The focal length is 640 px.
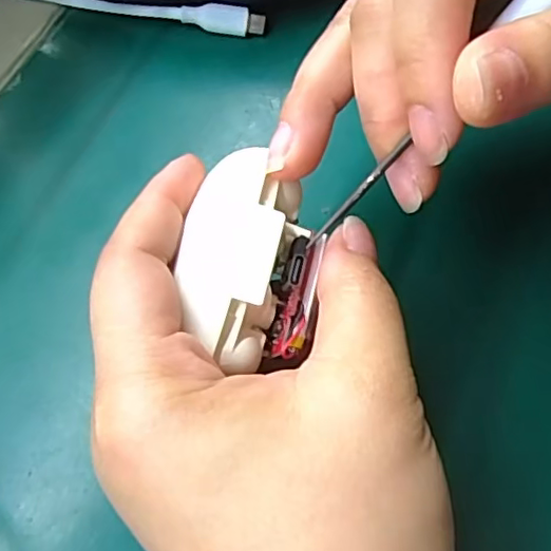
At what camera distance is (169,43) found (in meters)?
0.264

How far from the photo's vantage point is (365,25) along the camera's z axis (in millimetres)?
159

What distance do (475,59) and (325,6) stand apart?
14.4cm

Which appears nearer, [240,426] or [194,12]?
[240,426]

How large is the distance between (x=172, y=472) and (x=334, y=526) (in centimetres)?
3.3

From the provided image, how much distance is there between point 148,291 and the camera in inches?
5.69

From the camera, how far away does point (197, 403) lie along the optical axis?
0.432ft

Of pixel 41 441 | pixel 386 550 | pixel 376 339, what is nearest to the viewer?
pixel 386 550

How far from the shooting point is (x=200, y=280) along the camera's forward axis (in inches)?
6.20

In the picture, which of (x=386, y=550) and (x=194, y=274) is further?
(x=194, y=274)

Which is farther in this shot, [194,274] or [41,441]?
[41,441]

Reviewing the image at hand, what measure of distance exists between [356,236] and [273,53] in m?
0.124

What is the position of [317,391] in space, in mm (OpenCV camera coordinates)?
(9, 24, 136)

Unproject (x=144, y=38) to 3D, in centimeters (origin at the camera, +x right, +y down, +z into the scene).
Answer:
(-5.5, -10.0, 26.6)

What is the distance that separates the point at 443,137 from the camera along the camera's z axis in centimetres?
14.8

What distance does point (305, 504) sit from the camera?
0.122 m

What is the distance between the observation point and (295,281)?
6.53 inches

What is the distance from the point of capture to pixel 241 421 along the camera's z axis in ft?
0.426

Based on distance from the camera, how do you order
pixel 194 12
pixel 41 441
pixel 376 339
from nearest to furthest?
1. pixel 376 339
2. pixel 41 441
3. pixel 194 12

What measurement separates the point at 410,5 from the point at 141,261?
0.084 meters

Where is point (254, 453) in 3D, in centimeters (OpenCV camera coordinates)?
(-0.4, 3.5, 12.6)

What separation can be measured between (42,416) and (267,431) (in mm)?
115
